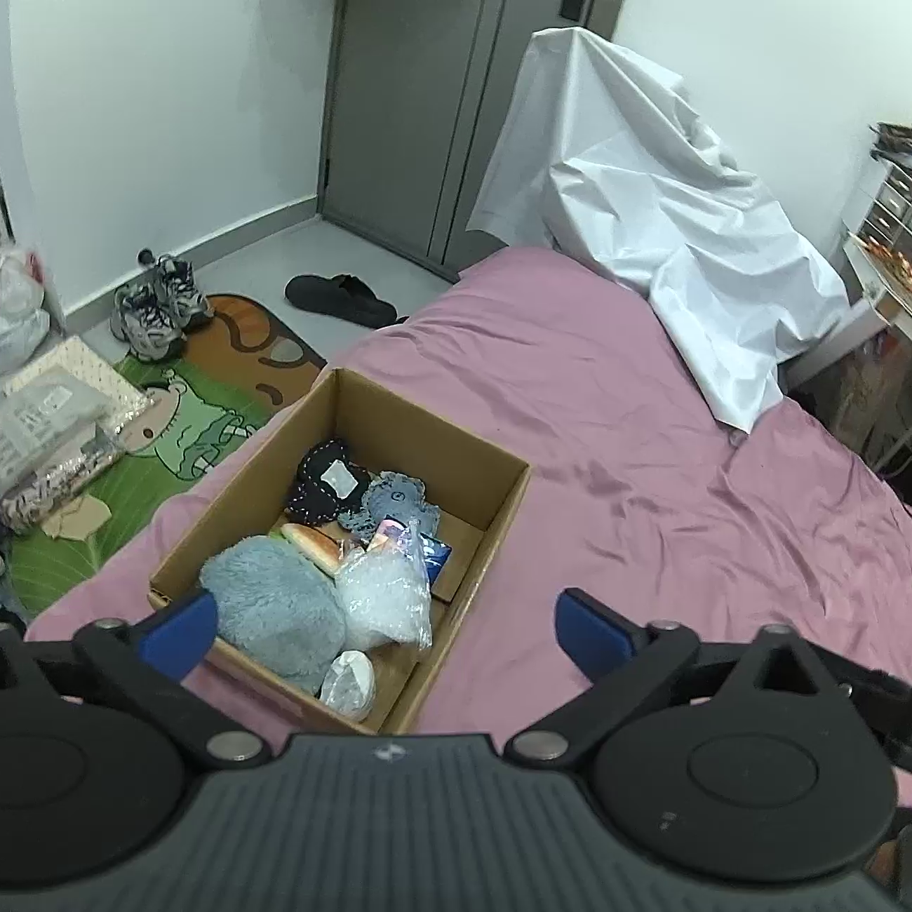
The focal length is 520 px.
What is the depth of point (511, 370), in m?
0.519
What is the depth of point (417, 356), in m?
0.510
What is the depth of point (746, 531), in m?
0.427
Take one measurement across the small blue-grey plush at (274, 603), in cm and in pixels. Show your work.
Real span ~ 9.1 cm
Edge pixels: (208, 560), (342, 648)
Span in pixels = sqrt((342 - 208)**2 + (648 - 560)**2) = 160 px
